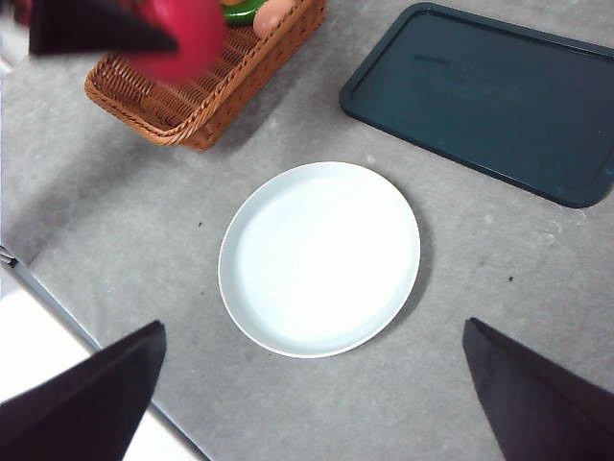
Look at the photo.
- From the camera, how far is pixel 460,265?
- Approx. 0.360m
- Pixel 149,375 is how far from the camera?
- Approx. 0.111m
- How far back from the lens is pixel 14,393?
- Approx. 0.430m
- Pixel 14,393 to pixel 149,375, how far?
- Approx. 0.427m
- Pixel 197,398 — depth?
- Approx. 0.376m
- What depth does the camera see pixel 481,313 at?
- Approx. 0.340m
